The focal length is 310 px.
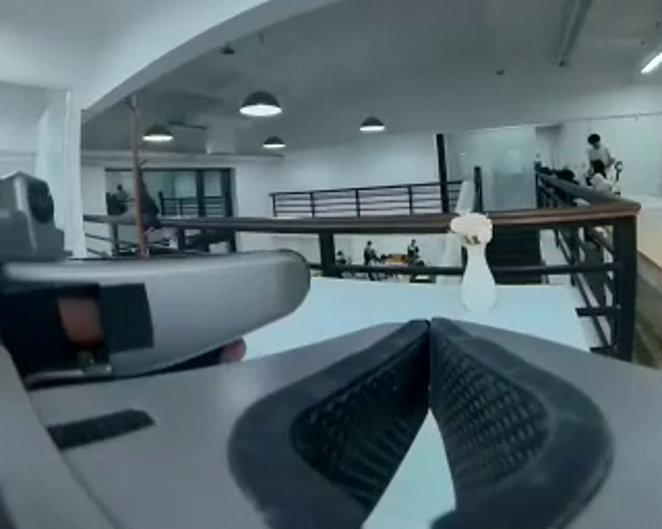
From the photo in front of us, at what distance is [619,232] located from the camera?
793mm

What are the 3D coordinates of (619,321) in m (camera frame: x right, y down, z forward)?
(0.992, 0.287, 0.860)

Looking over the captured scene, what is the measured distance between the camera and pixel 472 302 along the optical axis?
85.1cm

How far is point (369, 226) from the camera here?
51.94 inches

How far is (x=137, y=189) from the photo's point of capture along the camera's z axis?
1.73 meters

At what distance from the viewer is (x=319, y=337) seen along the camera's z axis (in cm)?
88.0

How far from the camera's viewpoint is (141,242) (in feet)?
5.89

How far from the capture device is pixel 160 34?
1.92m

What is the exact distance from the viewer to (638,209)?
0.72 metres

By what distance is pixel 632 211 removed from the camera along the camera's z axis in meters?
0.73

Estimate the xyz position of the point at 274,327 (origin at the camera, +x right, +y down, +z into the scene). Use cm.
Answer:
(-16.4, 18.2, 96.7)

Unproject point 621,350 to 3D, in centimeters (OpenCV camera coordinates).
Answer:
(99.9, 40.0, 86.5)
